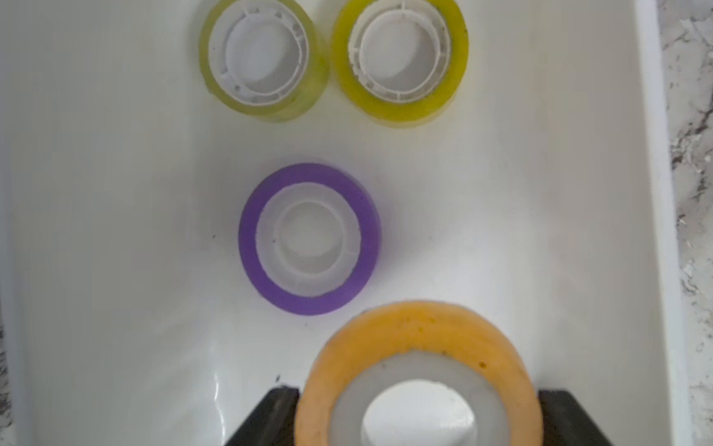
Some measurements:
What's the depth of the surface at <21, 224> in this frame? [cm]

The surface at <21, 224> appears at a camera distance of 13.0 cm.

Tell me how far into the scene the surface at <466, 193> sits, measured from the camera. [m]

The surface at <466, 193> lies at roughly 0.153 m from the camera.

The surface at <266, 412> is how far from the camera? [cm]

In camera coordinates, the surface at <266, 412> has a depth of 9.2 cm.

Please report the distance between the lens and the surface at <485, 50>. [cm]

From where the picture was taken, the surface at <485, 50> is about 14.8 cm away.

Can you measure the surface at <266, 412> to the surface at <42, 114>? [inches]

A straight line from the surface at <266, 412> to the surface at <42, 114> would be 4.2 in long.

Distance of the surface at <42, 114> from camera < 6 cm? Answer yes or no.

No

